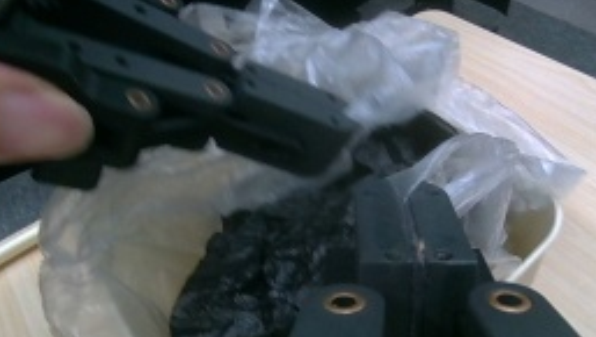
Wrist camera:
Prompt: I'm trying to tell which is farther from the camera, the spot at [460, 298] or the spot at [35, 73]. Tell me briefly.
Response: Farther: the spot at [35, 73]

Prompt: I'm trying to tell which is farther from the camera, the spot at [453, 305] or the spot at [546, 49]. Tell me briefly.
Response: Farther: the spot at [546, 49]

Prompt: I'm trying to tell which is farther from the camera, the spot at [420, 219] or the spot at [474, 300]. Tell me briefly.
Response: Farther: the spot at [420, 219]

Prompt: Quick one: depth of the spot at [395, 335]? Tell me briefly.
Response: About 3.1 inches from the camera.

